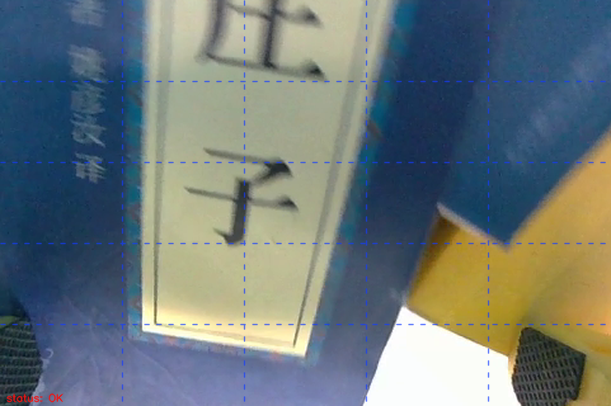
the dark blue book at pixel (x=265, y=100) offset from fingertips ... Left: 0 centimeters / up: 5 centimeters / back: 0 centimeters.
